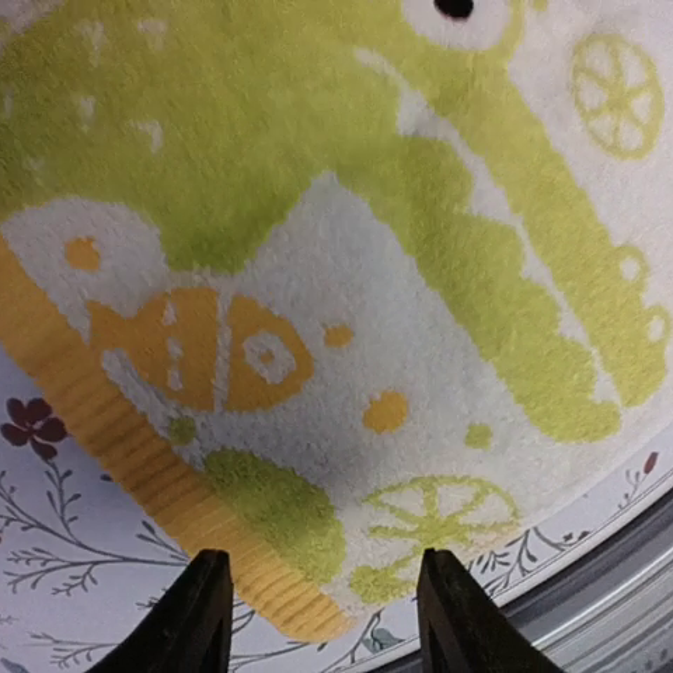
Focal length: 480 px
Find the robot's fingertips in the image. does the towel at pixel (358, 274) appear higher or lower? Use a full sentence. In the image, the towel at pixel (358, 274) appears higher than the robot's fingertips.
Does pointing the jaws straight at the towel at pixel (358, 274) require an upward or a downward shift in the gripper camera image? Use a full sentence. To point straight at the towel at pixel (358, 274), the robot's hand shifts in its camera picture up.
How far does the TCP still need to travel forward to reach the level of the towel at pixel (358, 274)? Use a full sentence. The towel at pixel (358, 274) lies ahead of the gripper tips, along the gripper axis, by 0.038m.
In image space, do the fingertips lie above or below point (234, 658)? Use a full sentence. In the 2D image, the fingertips are above point (234, 658).
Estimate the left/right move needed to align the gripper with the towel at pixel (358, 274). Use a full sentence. The lateral move that lines the hand up with the towel at pixel (358, 274) is 0.007m right.
